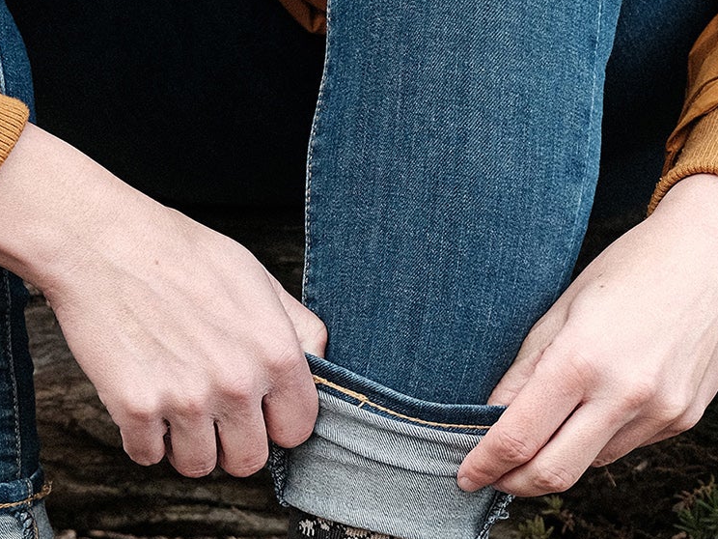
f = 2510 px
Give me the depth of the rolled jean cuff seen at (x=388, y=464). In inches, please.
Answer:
The rolled jean cuff seen at (x=388, y=464) lies at roughly 42.0 inches from the camera.
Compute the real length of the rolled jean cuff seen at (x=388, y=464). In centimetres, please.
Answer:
End to end, the rolled jean cuff seen at (x=388, y=464) spans about 10.2 centimetres.
